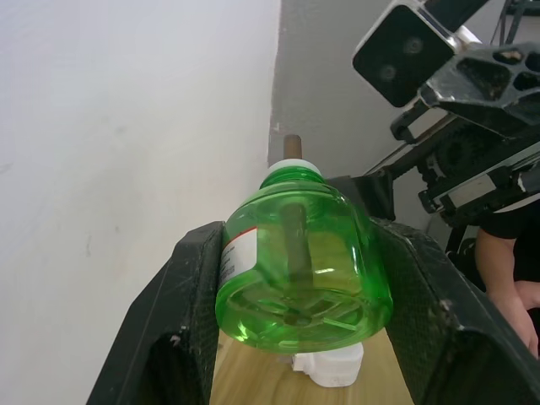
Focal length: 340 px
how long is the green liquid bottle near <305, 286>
57 millimeters
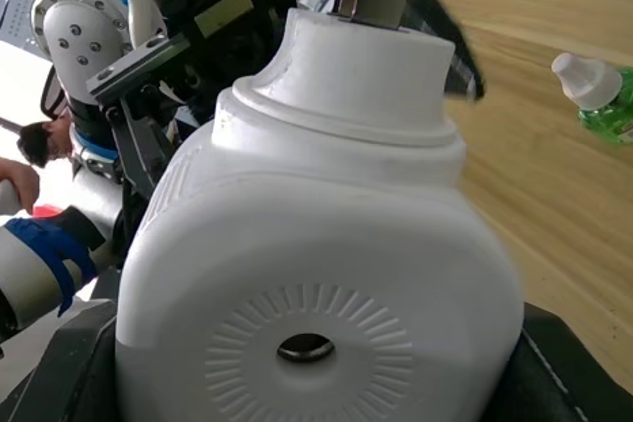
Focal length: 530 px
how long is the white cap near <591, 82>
44 millimeters
